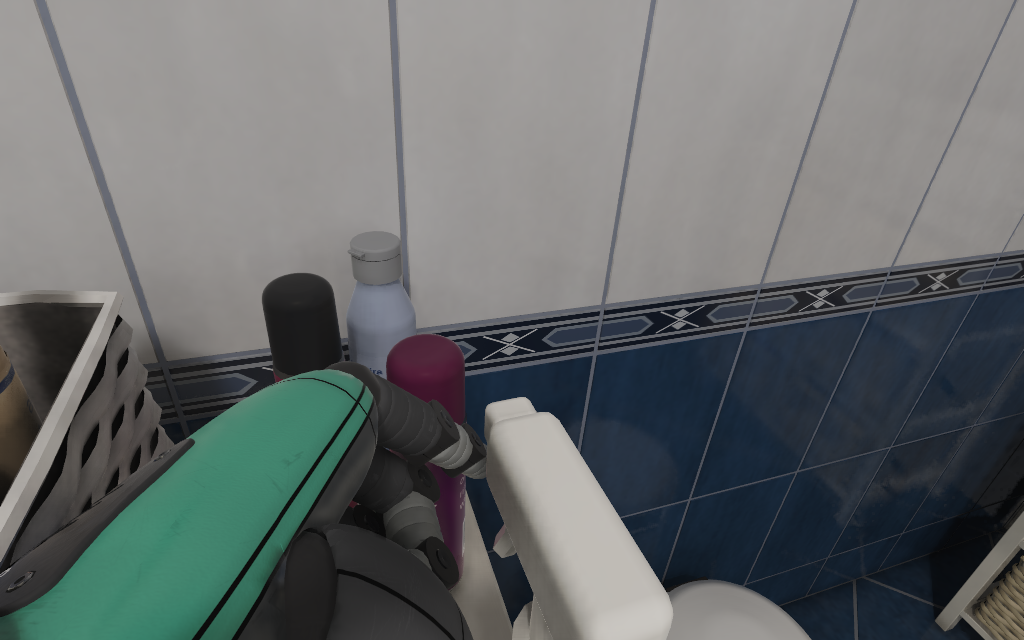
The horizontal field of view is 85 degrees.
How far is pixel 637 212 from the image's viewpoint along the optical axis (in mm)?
531

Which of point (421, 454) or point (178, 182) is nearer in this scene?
point (421, 454)

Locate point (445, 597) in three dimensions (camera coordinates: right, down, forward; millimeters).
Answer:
(-12, 51, 102)

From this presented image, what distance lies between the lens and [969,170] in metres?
0.65

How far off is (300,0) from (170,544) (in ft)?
1.25

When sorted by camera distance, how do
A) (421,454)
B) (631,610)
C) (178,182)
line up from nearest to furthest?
(631,610), (421,454), (178,182)

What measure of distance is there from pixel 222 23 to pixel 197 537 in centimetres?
37.7

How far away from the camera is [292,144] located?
40.3 centimetres

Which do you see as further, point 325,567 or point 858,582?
point 858,582

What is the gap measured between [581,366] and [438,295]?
0.19 m

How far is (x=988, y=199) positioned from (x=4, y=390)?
3.049 ft

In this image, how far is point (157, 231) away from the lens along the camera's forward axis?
1.326 feet

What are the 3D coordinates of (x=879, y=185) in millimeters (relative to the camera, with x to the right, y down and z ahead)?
(403, -147, 616)

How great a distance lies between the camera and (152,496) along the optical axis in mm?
85

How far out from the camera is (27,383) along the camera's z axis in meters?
0.32

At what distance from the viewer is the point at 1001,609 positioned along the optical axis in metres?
1.02

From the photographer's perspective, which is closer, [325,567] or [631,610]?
[325,567]

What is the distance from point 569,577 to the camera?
129 millimetres

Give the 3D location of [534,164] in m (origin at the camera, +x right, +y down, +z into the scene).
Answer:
(0.019, -0.130, 0.471)

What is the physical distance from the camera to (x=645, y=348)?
2.070 ft

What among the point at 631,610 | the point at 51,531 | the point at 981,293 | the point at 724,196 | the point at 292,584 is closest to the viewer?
the point at 292,584

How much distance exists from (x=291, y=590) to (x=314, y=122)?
38.0cm

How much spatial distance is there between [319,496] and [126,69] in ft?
1.23
